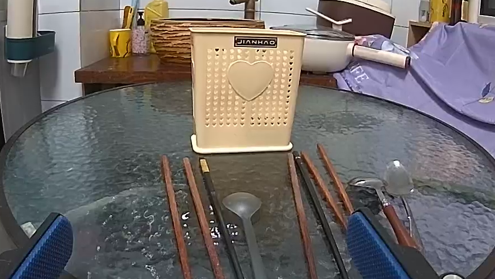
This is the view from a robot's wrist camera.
How far is the cream utensil holder at pixel x=246, y=72 away from the brown chopstick at pixel x=187, y=166, in inches? Digits only.
=> 5.2
To pick up the cream utensil holder at pixel x=246, y=72, how wide is it across, in inches? Digits only.
=> 5.3
For this image, determine the depth of the dark wooden chopstick at pixel x=293, y=173. Report lengths in inches. Digits only.
=> 14.8
